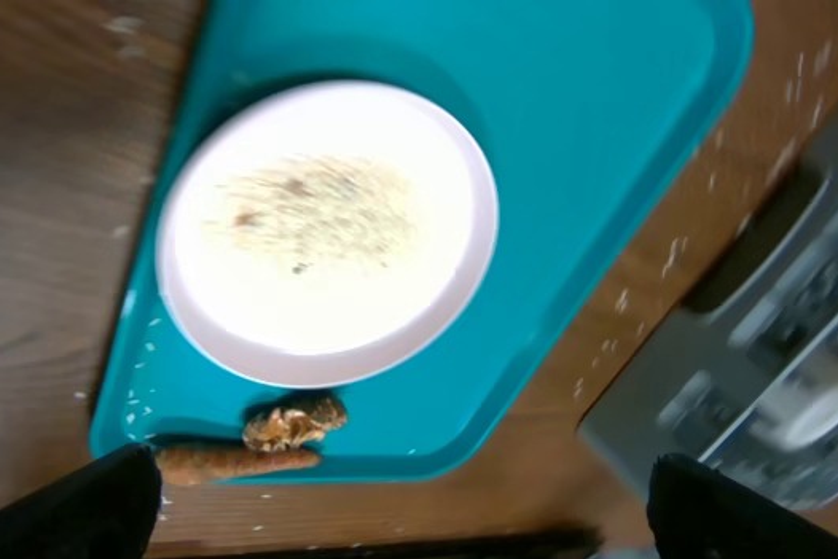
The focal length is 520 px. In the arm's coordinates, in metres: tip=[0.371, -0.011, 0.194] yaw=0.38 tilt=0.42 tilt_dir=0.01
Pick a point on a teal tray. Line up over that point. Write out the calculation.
Teal tray: at (587, 85)
Where the gripper would land: (246, 142)
Offset right in the image ≈ 0.199 m
Offset up in the image ≈ 0.009 m
Image right, in the arm's axes = (cos(yaw), sin(yaw)) = (cos(0.38), sin(0.38)) = (0.929, 0.371)
Image up, in the arm's axes = (-sin(yaw), cos(yaw)) = (-0.371, 0.929)
Move = offset right * image right + offset up * image up = 0.199 * (0.929, 0.371) + 0.009 * (-0.371, 0.929) = (0.182, 0.082) m
New position = tip + move = (0.371, -0.011) + (0.182, 0.082) = (0.553, 0.071) m
Length of the move = sqrt(0.182^2 + 0.082^2) = 0.200 m
Lined up already (within 0.02 m)? 0.200 >= 0.02, so no
